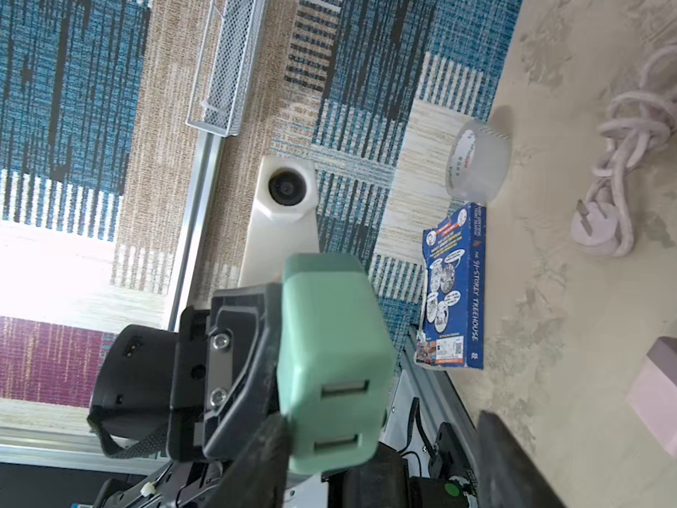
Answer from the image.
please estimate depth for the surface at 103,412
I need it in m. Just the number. 0.244
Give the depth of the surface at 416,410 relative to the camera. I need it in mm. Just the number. 555
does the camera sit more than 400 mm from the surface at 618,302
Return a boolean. False
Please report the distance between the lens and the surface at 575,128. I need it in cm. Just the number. 33.1
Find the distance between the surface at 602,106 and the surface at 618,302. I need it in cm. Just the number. 16.2
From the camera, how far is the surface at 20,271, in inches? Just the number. 24.8
